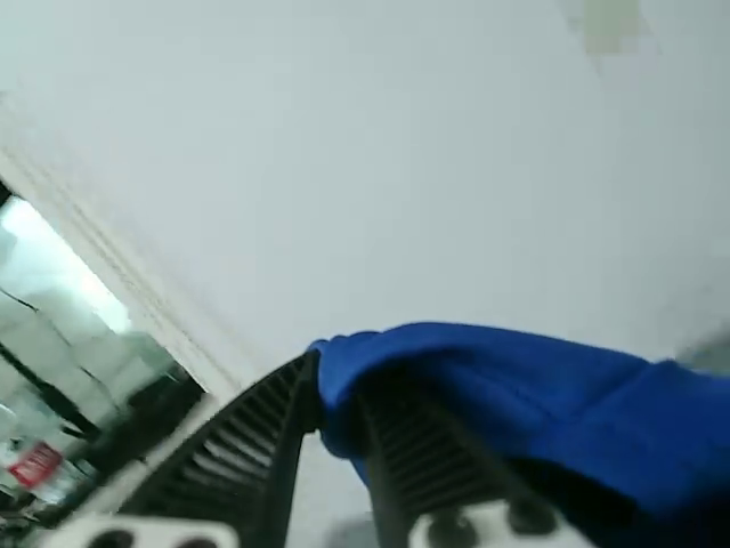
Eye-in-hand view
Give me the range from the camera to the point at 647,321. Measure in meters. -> 0.581
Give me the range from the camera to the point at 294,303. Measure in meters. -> 0.579
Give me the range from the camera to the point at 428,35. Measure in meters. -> 0.500
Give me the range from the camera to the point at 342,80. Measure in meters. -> 0.514
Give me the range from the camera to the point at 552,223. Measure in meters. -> 0.552
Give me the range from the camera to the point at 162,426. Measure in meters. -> 1.209
